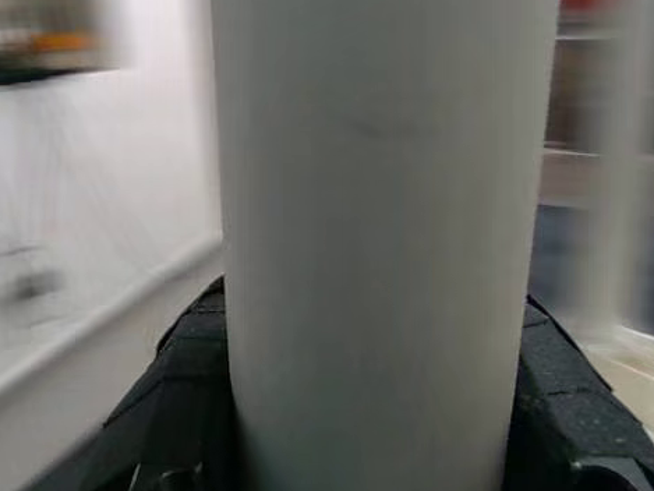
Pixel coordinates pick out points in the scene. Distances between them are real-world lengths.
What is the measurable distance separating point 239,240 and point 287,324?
10 mm

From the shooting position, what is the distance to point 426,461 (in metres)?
0.060

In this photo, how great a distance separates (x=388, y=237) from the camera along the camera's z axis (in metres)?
0.053

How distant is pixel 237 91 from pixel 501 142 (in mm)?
26

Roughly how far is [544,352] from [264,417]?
0.036 m

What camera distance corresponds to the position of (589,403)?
0.213ft

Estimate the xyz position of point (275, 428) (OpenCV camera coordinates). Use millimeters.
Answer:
(-6, 20, 61)

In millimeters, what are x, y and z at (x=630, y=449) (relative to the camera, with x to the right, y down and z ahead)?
(32, 21, 61)

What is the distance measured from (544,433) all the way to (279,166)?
1.63 inches

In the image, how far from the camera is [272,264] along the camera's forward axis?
5.7 centimetres

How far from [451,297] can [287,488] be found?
2.8 centimetres

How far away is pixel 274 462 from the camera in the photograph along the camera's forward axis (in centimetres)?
6.2

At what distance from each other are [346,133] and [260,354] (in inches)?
0.99

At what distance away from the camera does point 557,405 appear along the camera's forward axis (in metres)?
0.065

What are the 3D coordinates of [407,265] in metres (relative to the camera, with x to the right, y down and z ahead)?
(0.008, 0.002, 0.054)

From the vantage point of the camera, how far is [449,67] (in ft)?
0.167

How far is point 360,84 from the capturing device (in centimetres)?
5.1

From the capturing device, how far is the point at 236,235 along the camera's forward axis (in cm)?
6.0
